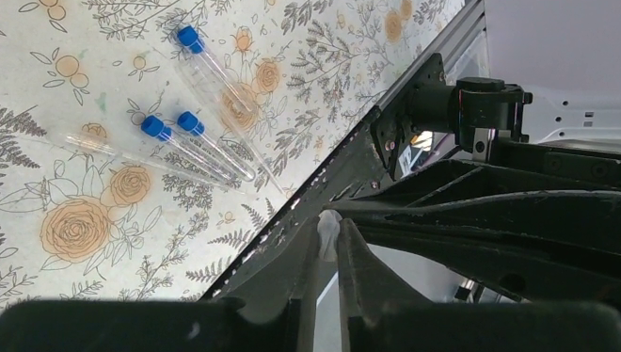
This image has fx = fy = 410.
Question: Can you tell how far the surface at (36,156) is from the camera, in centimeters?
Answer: About 23.8 centimeters

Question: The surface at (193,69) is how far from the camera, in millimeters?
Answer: About 302 millimeters

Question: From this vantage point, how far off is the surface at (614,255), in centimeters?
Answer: About 13.5 centimeters

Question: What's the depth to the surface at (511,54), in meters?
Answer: About 0.740 meters

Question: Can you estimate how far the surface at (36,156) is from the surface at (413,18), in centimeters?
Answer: About 46.4 centimeters

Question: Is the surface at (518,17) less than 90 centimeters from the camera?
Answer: Yes

